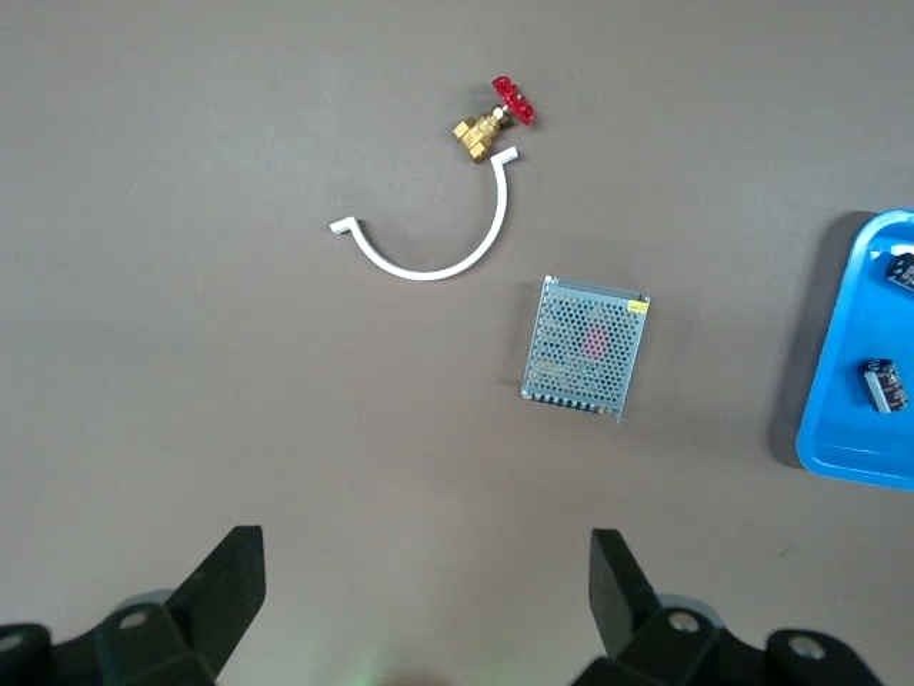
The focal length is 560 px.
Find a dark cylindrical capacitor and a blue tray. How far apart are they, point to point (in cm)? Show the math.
Dark cylindrical capacitor: pixel (880, 372), depth ≈ 53.0 cm
Blue tray: pixel (846, 442), depth ≈ 57.3 cm
Gap across the image ≈ 7.5 cm
Depth gap = 57.3 - 53.0 = 4.3 cm
Total distance = sqrt(gap across the image^2 + depth gap^2) = sqrt(7.5^2 + 4.3^2) = 8.6 cm
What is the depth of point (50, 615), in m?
0.71
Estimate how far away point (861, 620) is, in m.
0.61
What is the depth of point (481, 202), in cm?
55.6
